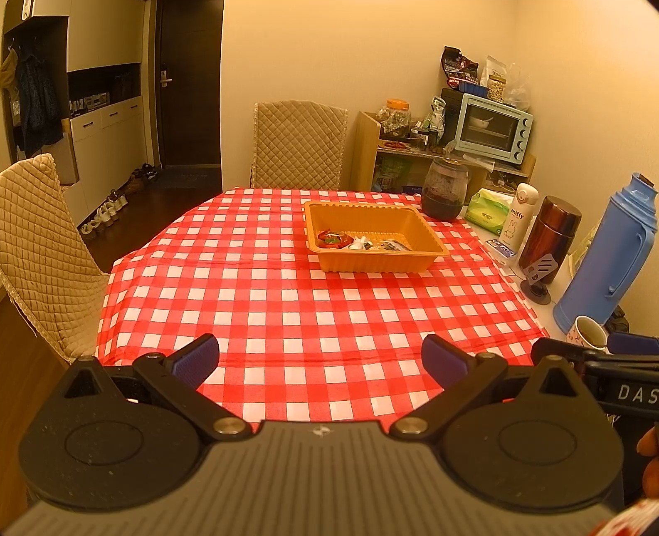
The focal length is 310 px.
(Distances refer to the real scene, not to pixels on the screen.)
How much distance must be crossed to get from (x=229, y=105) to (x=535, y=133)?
5.411 feet

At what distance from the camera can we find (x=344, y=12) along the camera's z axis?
1.184 m

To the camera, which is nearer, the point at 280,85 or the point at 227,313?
the point at 227,313

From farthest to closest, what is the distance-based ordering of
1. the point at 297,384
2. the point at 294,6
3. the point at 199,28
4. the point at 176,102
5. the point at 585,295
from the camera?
the point at 176,102, the point at 199,28, the point at 294,6, the point at 585,295, the point at 297,384

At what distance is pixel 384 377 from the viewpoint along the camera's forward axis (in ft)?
1.373

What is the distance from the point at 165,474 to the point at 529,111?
1900 millimetres

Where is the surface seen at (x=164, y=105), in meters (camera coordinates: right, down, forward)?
(-1.771, -1.741, 2.654)

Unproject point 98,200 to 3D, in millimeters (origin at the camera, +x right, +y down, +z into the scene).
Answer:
(-1928, -555, 2019)

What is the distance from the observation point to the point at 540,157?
4.178 ft

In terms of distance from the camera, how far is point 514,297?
0.591 meters

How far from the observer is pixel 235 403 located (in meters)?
0.360

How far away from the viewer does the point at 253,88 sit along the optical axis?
138.3 centimetres

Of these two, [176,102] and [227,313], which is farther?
[176,102]

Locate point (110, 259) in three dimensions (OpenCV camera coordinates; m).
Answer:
(-1.493, -0.053, 1.741)

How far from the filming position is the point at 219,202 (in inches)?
31.66

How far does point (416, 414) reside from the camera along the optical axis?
0.215 ft

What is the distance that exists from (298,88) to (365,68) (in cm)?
37.0

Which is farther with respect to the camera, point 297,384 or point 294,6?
point 294,6

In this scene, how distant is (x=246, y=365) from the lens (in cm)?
41.1

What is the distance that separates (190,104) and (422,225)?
3.059m

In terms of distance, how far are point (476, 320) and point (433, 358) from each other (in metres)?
0.464

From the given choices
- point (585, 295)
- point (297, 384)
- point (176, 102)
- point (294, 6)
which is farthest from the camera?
point (176, 102)

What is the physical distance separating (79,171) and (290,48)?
5.892ft
